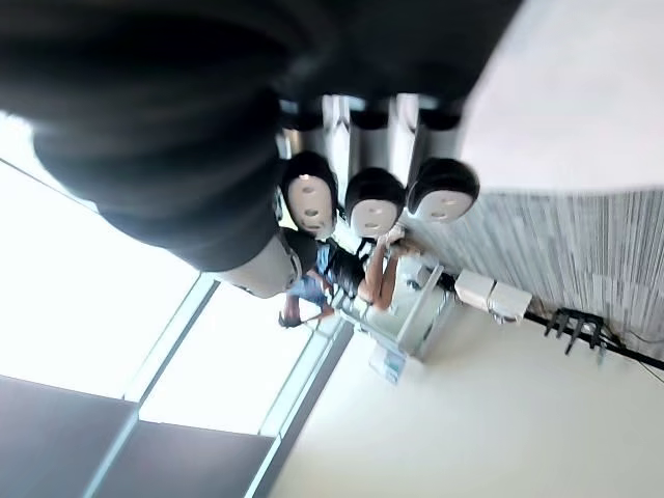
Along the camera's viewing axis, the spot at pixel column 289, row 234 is 7.0 inches out.
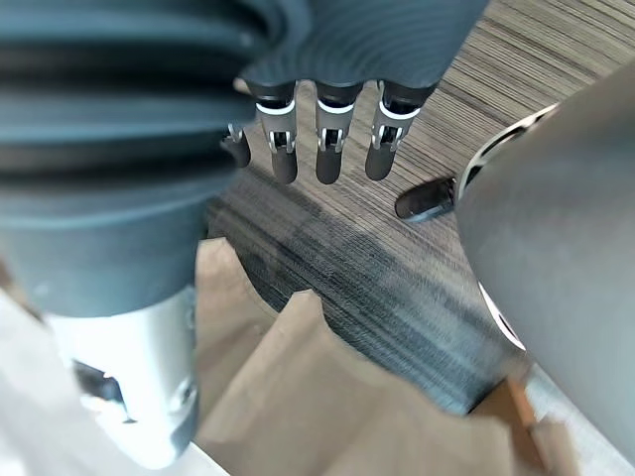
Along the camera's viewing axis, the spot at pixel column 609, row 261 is 4.2 inches out.
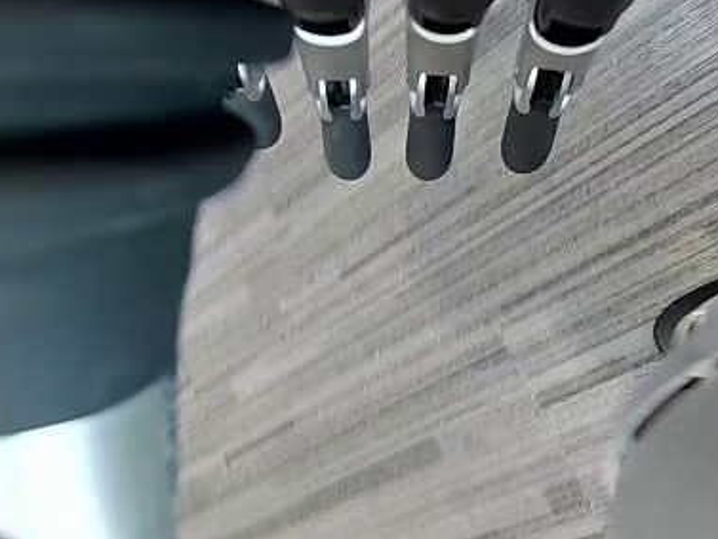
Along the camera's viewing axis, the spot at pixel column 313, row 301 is 28.0 inches out.
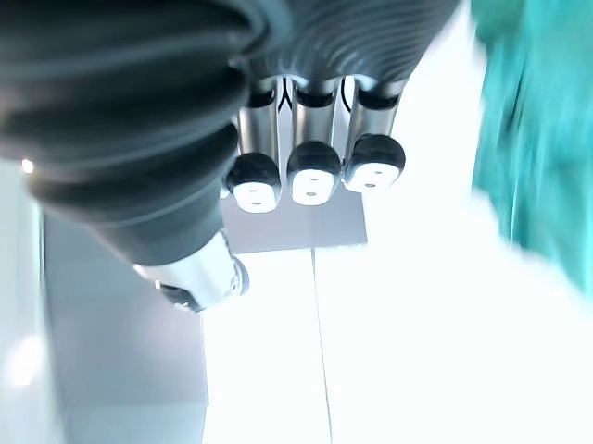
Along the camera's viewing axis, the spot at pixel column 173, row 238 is 5.2 inches out.
